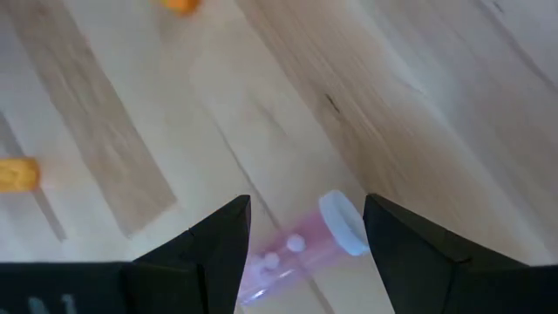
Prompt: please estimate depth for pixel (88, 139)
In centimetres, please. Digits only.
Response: 17.5

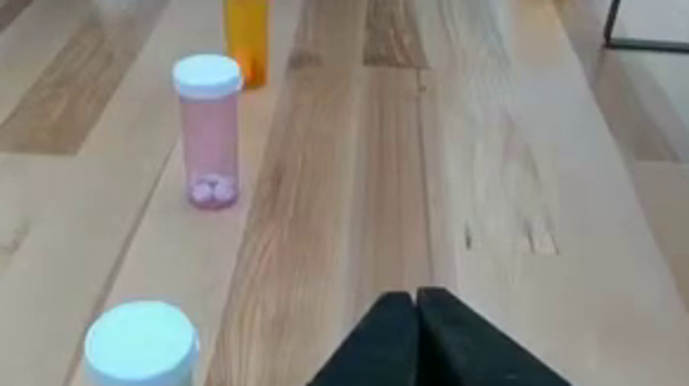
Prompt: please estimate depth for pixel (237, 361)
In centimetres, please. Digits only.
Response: 26.3

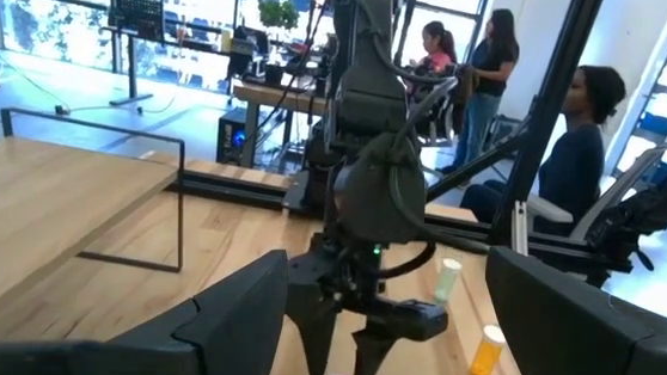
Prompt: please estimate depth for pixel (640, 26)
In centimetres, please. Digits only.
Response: 363.7

